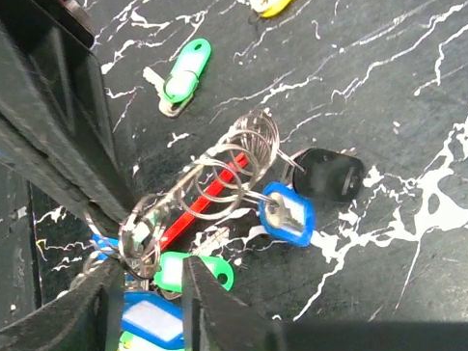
(1) Is the green tag near [196, 53] on the gripper's right or left side? Return JSON.
Solution: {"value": "right"}
(2) lateral offset of the blue tag near [287, 217] from the gripper fingers? Give it in cm. Return JSON. Count right as positive.
Solution: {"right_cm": 5.9}
(3) In the approach direction, what's the distance between the fingertips and the green tag near [196, 53]? Give it in cm. Return JSON.
Solution: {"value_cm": 17.4}
